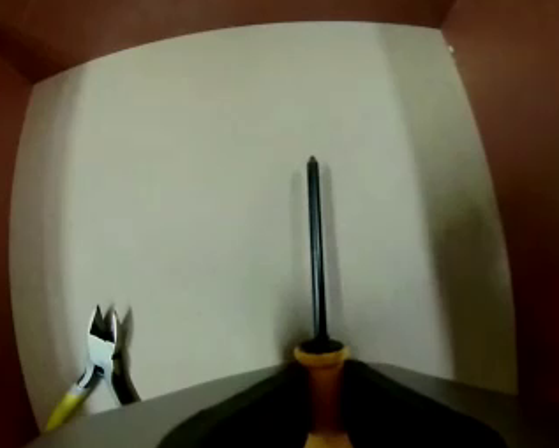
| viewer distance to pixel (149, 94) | 0.137 metres |
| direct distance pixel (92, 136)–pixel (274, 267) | 0.125 metres |
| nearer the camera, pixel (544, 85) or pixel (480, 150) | pixel (544, 85) |
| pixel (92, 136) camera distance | 0.136 metres |
